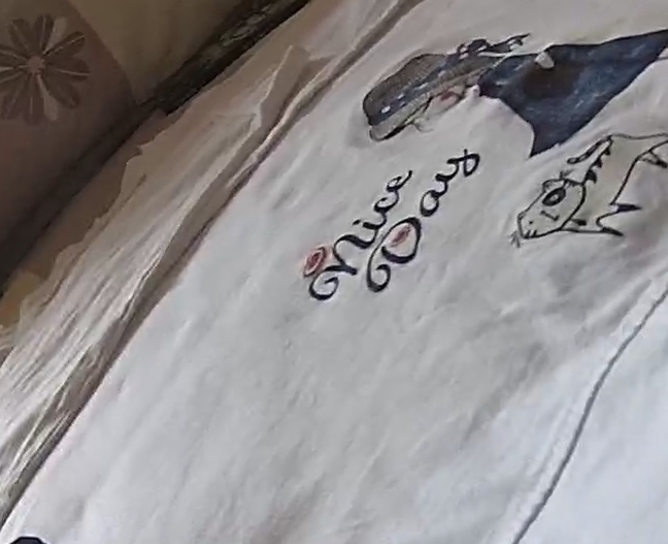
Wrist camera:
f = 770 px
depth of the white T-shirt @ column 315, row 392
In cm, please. 24.1 cm.
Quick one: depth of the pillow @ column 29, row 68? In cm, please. 65.2 cm.
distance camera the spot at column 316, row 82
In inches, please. 16.7 in.
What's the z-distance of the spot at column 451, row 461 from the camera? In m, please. 0.185 m.
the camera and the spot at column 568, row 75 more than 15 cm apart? Yep.
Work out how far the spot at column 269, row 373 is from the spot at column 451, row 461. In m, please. 0.097 m.
